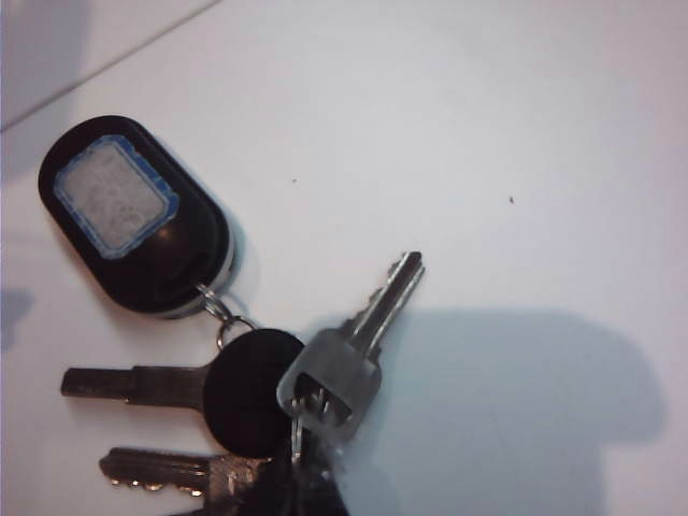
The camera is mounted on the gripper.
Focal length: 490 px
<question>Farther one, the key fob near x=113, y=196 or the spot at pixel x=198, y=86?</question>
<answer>The spot at pixel x=198, y=86</answer>
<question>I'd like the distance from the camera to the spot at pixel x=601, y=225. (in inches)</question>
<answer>4.8 in</answer>
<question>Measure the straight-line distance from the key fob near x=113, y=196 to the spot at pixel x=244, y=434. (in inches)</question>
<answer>2.8 in</answer>
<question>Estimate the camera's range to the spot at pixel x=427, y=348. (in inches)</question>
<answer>4.7 in</answer>
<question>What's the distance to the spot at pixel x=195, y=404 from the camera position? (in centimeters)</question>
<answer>11.7 cm</answer>
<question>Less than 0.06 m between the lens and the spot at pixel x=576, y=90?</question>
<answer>No</answer>
